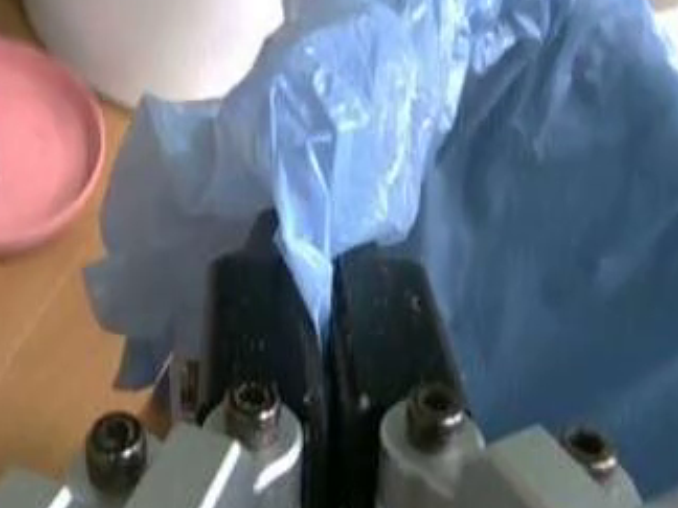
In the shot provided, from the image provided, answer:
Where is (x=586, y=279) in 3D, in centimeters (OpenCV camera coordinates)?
(9.0, 0.7, 26.2)

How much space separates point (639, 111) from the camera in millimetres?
233

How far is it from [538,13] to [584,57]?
0.024 metres

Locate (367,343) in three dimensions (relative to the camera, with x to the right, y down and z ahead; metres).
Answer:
(0.004, 0.010, 0.105)

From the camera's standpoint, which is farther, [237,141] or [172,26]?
[172,26]

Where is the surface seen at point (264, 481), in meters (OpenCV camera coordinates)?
(-0.010, 0.023, 0.090)

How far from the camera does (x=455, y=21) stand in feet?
0.530

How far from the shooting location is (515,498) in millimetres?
76

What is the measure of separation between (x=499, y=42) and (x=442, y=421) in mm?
137

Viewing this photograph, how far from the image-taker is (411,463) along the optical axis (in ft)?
0.294

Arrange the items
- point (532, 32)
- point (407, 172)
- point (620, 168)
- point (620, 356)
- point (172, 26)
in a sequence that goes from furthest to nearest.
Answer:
point (172, 26), point (620, 356), point (620, 168), point (532, 32), point (407, 172)

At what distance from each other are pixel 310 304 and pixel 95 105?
594 mm

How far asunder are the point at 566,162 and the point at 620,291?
0.046m

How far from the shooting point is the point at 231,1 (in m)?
0.649

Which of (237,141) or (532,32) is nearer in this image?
(237,141)

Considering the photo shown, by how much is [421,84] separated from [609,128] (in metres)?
0.118

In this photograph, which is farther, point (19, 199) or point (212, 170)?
point (19, 199)

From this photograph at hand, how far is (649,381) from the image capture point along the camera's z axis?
0.270 metres

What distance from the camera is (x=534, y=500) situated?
7.4cm

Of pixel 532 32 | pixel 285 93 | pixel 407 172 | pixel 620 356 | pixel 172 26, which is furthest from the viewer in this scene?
pixel 172 26

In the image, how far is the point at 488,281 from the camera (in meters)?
0.265

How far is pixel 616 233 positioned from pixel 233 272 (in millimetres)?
183

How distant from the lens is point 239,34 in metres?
0.675
